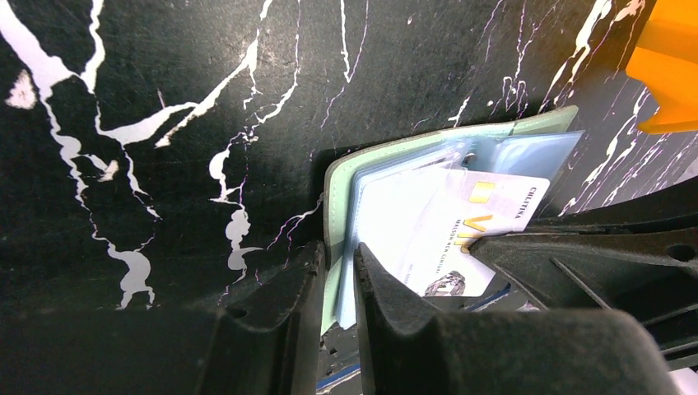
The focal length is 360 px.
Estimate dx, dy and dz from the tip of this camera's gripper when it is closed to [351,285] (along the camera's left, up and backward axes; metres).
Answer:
(-0.006, -0.022, -0.016)

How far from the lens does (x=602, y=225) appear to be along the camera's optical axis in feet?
0.540

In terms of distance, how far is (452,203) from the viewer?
0.160 m

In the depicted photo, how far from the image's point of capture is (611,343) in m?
0.031

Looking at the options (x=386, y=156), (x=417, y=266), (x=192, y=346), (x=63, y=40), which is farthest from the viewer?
(x=417, y=266)

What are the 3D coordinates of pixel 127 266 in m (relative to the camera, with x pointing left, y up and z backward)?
(0.066, -0.020, -0.107)

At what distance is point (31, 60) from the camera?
0.069 meters

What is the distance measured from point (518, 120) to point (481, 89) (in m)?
0.034

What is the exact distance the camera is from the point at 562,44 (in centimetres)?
16.3

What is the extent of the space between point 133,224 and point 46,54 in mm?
47

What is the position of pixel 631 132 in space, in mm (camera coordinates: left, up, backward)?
(-240, 57, -291)

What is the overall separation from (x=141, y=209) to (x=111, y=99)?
0.105 feet

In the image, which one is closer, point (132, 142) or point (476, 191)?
point (132, 142)

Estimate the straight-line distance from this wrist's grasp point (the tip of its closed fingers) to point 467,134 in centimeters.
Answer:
7.4

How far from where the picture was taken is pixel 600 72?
199 mm

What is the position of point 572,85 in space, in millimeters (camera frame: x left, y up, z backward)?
(-124, 62, -190)

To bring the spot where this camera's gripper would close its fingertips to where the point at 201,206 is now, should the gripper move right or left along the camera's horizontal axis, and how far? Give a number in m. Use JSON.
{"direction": "left", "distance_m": 0.041}

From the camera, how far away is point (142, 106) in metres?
0.084

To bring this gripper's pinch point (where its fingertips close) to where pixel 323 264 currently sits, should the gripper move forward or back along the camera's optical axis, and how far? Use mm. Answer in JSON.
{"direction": "back", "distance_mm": 21}

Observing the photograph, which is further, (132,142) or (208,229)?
(208,229)

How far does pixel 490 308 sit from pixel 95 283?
1.166 ft

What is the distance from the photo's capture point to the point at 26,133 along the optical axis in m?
0.075

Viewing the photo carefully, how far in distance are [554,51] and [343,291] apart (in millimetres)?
148

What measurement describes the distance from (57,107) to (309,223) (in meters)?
0.087

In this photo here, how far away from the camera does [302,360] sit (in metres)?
0.069

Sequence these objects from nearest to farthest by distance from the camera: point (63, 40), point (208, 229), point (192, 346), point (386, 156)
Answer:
1. point (192, 346)
2. point (63, 40)
3. point (208, 229)
4. point (386, 156)

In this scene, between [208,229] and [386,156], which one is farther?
[386,156]
